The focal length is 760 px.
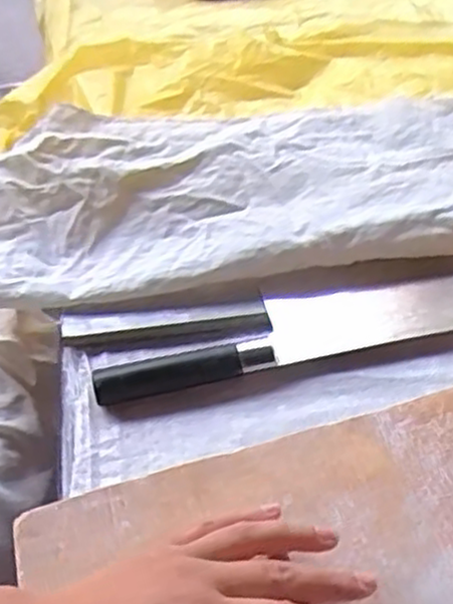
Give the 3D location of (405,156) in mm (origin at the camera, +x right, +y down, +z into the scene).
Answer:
(139, -113, 593)

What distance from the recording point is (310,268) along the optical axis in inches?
21.11

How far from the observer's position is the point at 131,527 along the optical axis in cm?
41.1

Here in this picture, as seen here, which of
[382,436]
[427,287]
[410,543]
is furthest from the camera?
[427,287]

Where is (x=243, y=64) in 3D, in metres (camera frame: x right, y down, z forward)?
(0.015, -0.208, 0.677)

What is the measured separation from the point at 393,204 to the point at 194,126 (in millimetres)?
183

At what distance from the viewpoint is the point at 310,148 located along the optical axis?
1.976 feet

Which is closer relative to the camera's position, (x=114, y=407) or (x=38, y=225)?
(x=114, y=407)

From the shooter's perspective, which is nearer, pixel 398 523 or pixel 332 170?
pixel 398 523

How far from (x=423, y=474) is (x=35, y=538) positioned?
0.216m

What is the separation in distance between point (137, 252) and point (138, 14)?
39.6 centimetres

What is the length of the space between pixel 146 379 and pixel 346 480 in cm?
14.5

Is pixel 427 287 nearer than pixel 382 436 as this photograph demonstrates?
No

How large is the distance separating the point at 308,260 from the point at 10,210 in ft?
0.745

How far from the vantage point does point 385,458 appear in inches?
16.86

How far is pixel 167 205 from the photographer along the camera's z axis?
56.8 centimetres

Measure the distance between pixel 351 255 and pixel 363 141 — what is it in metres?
0.124

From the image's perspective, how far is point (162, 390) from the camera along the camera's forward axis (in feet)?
1.602

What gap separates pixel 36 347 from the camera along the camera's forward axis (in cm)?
62.1

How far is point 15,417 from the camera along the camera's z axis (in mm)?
568

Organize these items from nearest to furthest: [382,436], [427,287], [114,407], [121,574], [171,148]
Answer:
[121,574] → [382,436] → [114,407] → [427,287] → [171,148]

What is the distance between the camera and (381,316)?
0.522 metres

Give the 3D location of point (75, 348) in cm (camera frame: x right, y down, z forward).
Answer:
(-10.3, 3.2, 51.9)
